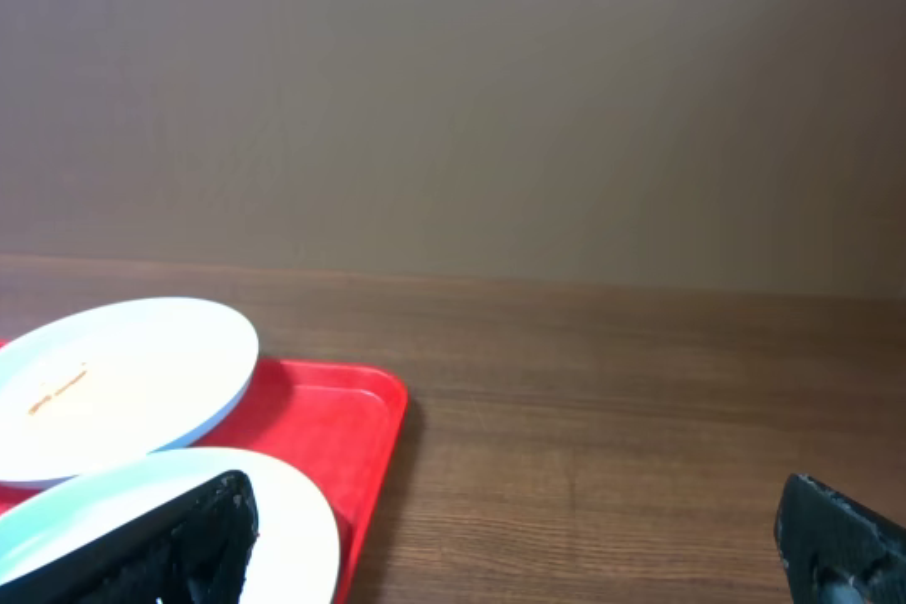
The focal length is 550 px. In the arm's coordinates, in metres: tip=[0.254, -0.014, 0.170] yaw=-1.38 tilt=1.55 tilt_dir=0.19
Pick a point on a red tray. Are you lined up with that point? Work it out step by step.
Red tray: at (314, 416)
Where the gripper would land, going straight down: below the image
Gap right in the image: about -0.131 m
Gap up in the image: about 0.237 m
Image right, in the arm's axes = (cos(yaw), sin(yaw)) = (cos(-1.38), sin(-1.38)) = (0.190, -0.982)
Image up, in the arm's axes = (-sin(yaw), cos(yaw)) = (0.982, 0.190)
Move = gap right * image right + gap up * image up = -0.131 * (0.190, -0.982) + 0.237 * (0.982, 0.190) = (0.208, 0.174) m
New position = tip + move = (0.254, -0.014) + (0.208, 0.174) = (0.462, 0.160) m
Length of the move = sqrt(0.208^2 + 0.174^2) = 0.271 m
Lined up (within 0.02 m)? 0.271 >= 0.02, so no
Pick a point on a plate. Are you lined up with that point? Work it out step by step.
Plate: at (72, 514)
Where the gripper would land, going straight down: below the image
Gap right in the image: about -0.223 m
Gap up in the image: about 0.135 m
Image right, in the arm's axes = (cos(yaw), sin(yaw)) = (cos(-1.38), sin(-1.38)) = (0.190, -0.982)
Image up, in the arm's axes = (-sin(yaw), cos(yaw)) = (0.982, 0.190)
Move = gap right * image right + gap up * image up = -0.223 * (0.190, -0.982) + 0.135 * (0.982, 0.190) = (0.090, 0.245) m
New position = tip + move = (0.254, -0.014) + (0.090, 0.245) = (0.344, 0.231) m
Length of the move = sqrt(0.090^2 + 0.245^2) = 0.261 m
Lined up (within 0.02 m)? 0.261 >= 0.02, so no
